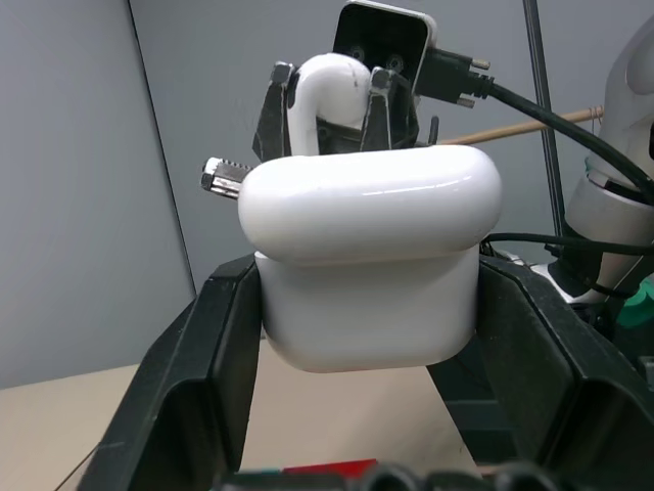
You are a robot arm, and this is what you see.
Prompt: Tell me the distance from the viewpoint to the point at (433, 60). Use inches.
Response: Along the camera's viewing axis, the point at (433, 60) is 7.2 in out.

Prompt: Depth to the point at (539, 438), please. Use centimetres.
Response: The z-distance from the camera to the point at (539, 438) is 6.5 cm.

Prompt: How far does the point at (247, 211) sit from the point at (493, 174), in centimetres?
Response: The actual distance between the point at (493, 174) and the point at (247, 211) is close to 4.4 cm.

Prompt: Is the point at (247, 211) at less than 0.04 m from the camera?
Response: No

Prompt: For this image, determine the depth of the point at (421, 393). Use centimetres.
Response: Looking through the camera, the point at (421, 393) is about 41.0 cm away.

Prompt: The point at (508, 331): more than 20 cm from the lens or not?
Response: No

